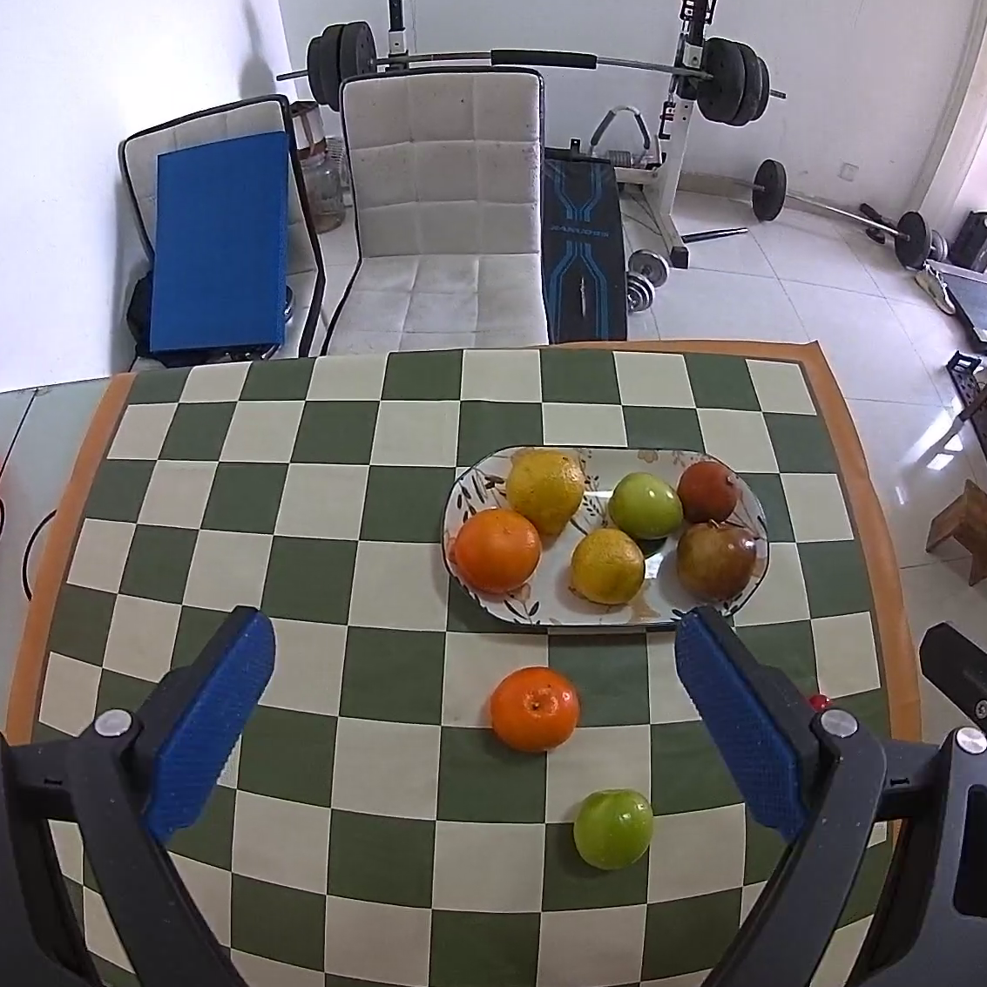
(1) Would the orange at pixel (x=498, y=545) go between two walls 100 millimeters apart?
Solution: Yes
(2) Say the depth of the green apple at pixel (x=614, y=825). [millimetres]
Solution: 278 millimeters
